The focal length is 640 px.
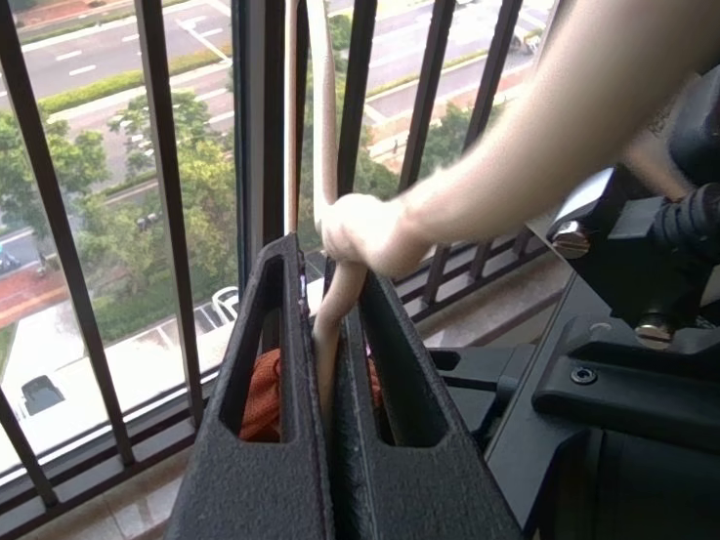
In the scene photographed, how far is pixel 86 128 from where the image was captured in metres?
0.544

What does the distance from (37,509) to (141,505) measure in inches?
5.30

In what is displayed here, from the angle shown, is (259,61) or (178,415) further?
(178,415)

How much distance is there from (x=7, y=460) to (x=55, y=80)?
51.5 centimetres

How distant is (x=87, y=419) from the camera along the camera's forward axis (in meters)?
0.797

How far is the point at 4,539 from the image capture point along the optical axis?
2.354ft

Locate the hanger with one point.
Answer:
[328,322]

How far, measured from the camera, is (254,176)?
717 mm

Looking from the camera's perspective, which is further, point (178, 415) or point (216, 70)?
point (178, 415)

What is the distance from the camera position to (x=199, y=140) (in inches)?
25.41

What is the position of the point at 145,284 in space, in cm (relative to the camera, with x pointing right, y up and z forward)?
(-25.2, -1.8, 71.3)

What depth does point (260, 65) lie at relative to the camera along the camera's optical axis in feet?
2.047

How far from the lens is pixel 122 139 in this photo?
0.577 meters

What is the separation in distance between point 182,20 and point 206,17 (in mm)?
28

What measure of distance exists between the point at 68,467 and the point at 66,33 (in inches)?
22.07

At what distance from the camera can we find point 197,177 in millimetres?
672

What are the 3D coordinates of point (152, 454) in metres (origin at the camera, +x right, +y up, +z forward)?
(-0.280, -0.251, 0.818)
